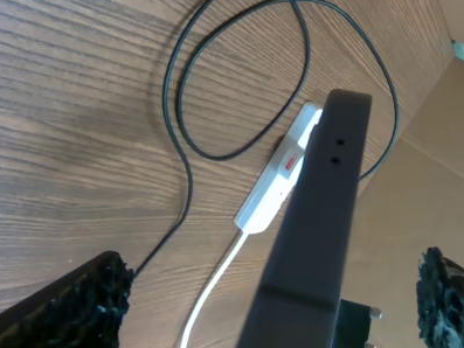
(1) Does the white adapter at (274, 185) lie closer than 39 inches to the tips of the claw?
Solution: Yes
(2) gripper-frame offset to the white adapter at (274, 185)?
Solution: 0.3 inches left, 8.5 inches down and 14.6 inches forward
